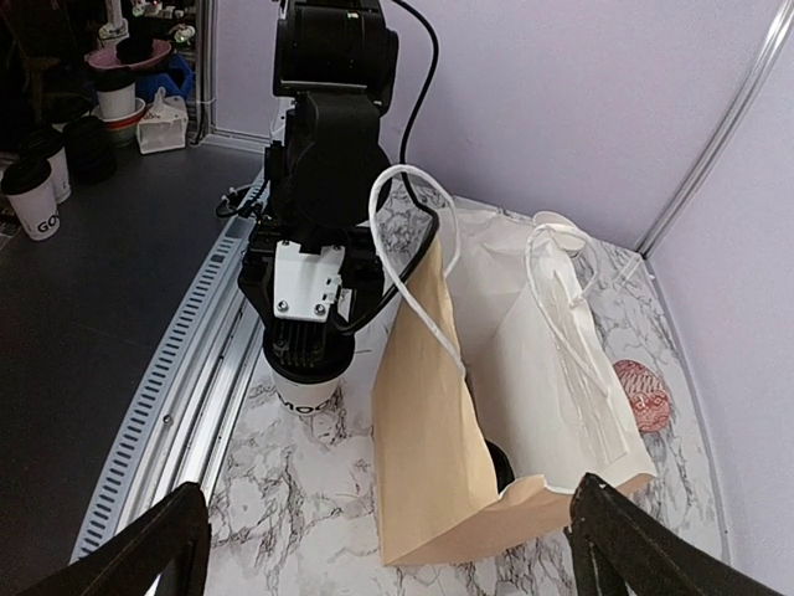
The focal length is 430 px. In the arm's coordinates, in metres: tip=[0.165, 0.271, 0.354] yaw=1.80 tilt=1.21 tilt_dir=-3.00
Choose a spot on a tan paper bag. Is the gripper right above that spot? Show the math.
Tan paper bag: at (561, 428)
Where the gripper would land: (308, 587)
Error right in the image ≈ 0.170 m
Error up in the image ≈ 0.099 m
Image right, in the arm's axes = (cos(yaw), sin(yaw)) = (cos(1.80), sin(1.80)) = (-0.227, 0.974)
Image up, in the arm's axes = (-sin(yaw), cos(yaw)) = (-0.974, -0.227)
Move = error right × image right + error up × image up = 0.170 × (-0.227, 0.974) + 0.099 × (-0.974, -0.227) = (-0.135, 0.143) m
New position = tip + move = (0.165, 0.271) + (-0.135, 0.143) = (0.030, 0.414) m
Distance to move = √((-0.135)² + 0.143²) = 0.197 m
Lined up (within 0.02 m)? 0.197 ≥ 0.02, so no
